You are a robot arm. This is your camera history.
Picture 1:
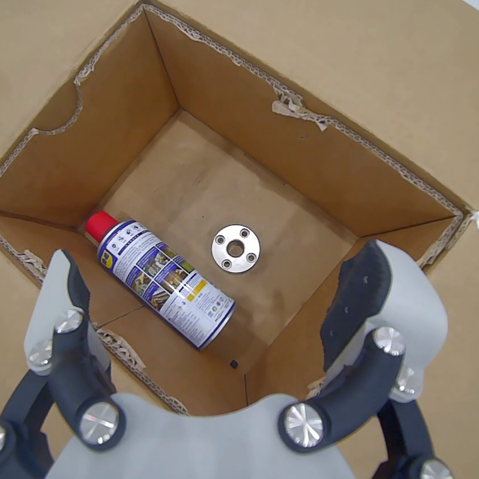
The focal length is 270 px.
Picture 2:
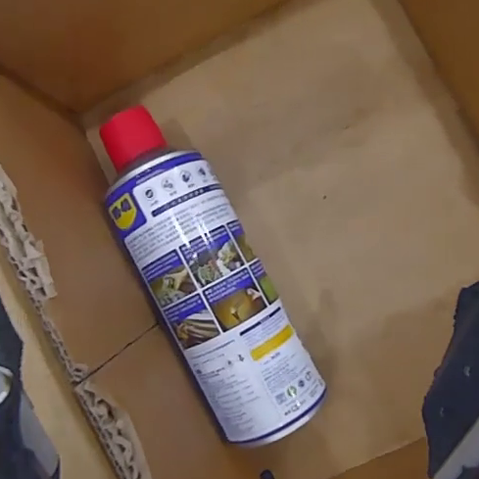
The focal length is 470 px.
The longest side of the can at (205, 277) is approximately 7.6 inches.
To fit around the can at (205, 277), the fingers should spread 2.3 inches.
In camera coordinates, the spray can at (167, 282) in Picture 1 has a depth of 11.0 inches.
